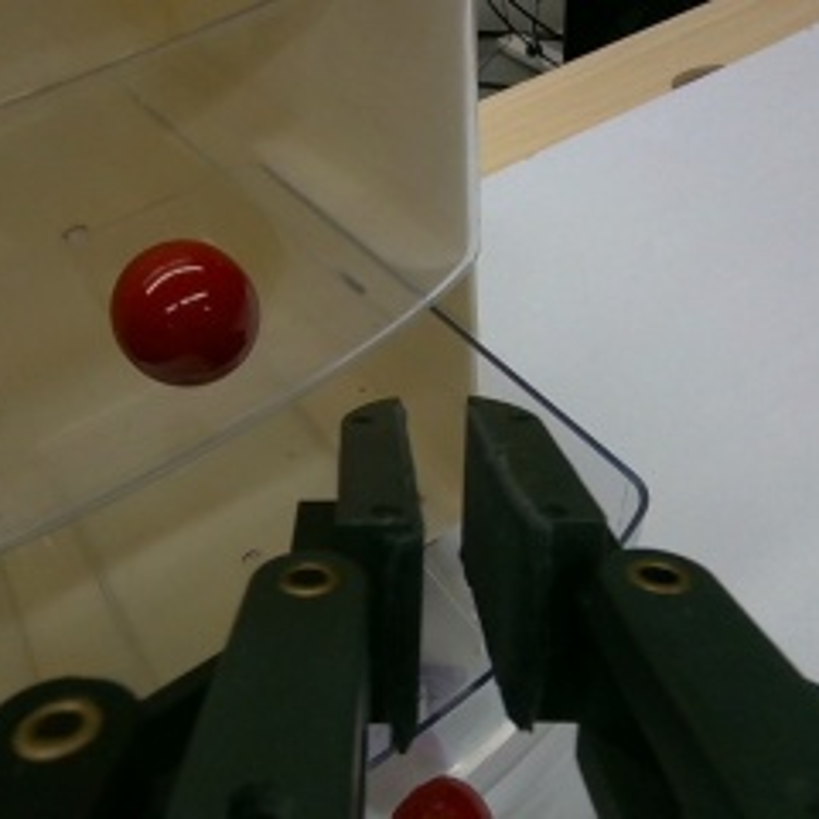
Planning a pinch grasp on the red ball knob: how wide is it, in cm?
1.7 cm.
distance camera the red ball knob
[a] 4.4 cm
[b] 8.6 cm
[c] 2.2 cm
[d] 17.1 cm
b
